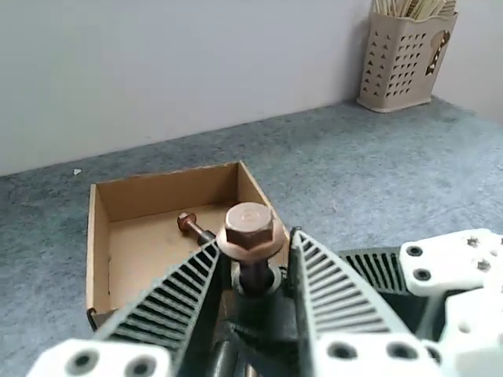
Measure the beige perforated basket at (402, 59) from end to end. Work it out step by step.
True span ≈ 15.2 cm
Opposite edges: (399, 109), (413, 20)
Span in pixels = √((413 - 399)² + (109 - 20)²) = 90 px
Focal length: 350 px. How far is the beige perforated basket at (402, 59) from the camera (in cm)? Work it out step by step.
Distance = focal length × true span / span in pixels = 350 × 15.2 / 90 = 59.1 cm
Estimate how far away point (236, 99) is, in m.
0.552
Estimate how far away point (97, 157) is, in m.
0.480
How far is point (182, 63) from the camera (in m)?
0.481
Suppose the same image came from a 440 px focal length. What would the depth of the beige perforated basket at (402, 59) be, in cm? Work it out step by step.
Distance = focal length × true span / span in pixels = 440 × 15.2 / 90 = 74.3 cm
